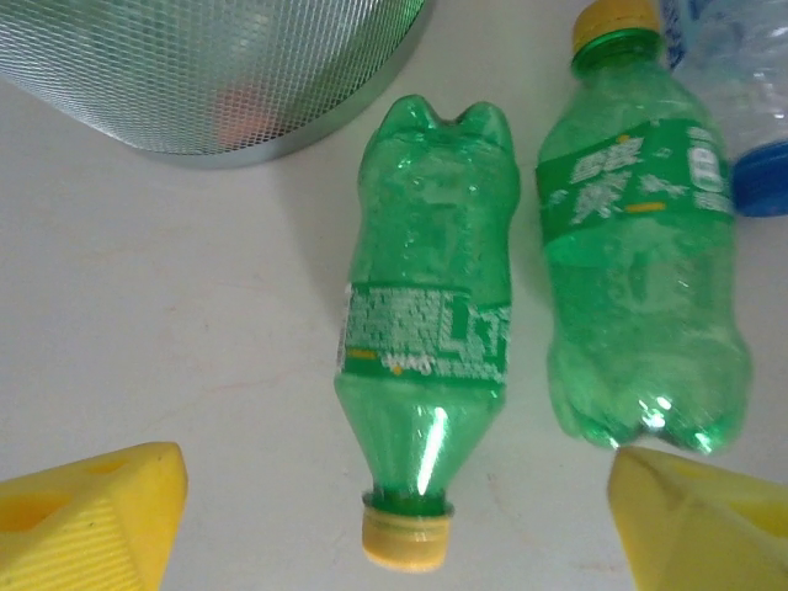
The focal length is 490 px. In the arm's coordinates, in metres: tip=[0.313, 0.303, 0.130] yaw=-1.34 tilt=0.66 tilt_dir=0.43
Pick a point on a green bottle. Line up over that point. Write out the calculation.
Green bottle: at (426, 356)
Going straight down, the gripper lands at: (426, 437)
Error right in the picture ≈ 0.001 m
Error up in the picture ≈ 0.025 m
Picture right, in the arm's axes = (cos(yaw), sin(yaw)) = (cos(-1.34), sin(-1.34)) = (0.229, -0.973)
Picture up, in the arm's axes = (-sin(yaw), cos(yaw)) = (0.973, 0.229)
Move = error right · picture right + error up · picture up = 0.001 · (0.229, -0.973) + 0.025 · (0.973, 0.229) = (0.025, 0.005) m
Goal = tip + move = (0.313, 0.303) + (0.025, 0.005) = (0.338, 0.308) m
Distance to move = √(0.025² + 0.005²) = 0.025 m
Already lined up (within 0.02 m)? 0.025 ≥ 0.02, so no
